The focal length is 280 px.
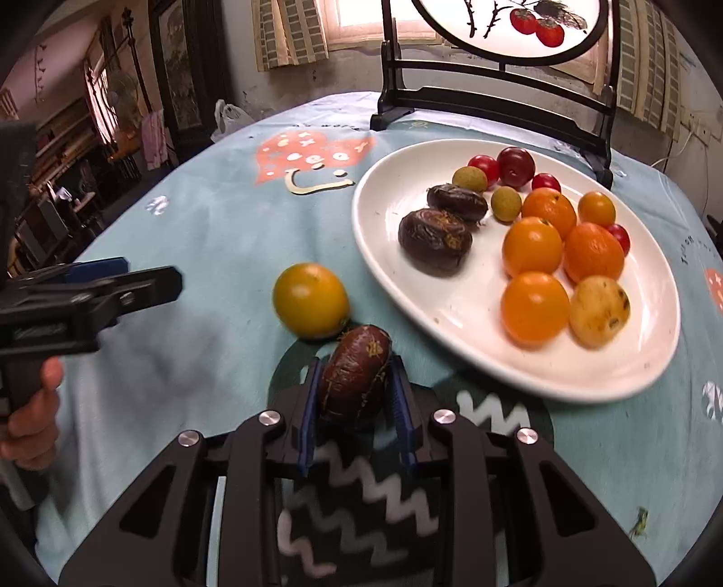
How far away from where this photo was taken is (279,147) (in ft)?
1.020

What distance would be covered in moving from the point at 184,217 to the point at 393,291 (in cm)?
25.2

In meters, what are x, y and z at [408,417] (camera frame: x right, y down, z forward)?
(0.015, 0.037, 0.077)

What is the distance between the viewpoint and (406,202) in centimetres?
20.6

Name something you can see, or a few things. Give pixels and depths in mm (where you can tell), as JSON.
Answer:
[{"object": "white oval plate", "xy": [398, 280]}, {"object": "wrinkled dark brown passion fruit", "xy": [357, 373], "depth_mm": 103}, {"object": "round painted screen", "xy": [493, 31]}, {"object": "yellow-orange round fruit", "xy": [311, 300], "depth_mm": 129}]

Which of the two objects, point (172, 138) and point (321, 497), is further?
point (172, 138)

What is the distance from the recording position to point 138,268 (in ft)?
0.681

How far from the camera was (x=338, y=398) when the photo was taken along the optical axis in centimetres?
10.1

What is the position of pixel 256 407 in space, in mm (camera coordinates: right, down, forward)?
(-51, 57, 125)

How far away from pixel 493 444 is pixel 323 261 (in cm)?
14.8

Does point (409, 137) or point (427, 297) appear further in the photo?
point (409, 137)

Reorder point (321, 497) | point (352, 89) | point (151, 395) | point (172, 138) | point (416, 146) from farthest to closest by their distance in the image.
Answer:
point (172, 138), point (352, 89), point (416, 146), point (151, 395), point (321, 497)

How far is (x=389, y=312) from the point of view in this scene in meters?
0.151

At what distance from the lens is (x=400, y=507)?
0.298 feet

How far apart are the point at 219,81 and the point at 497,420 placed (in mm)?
1678

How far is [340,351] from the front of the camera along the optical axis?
110 mm

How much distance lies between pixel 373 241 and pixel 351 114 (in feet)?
1.298

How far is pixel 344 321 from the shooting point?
137 millimetres
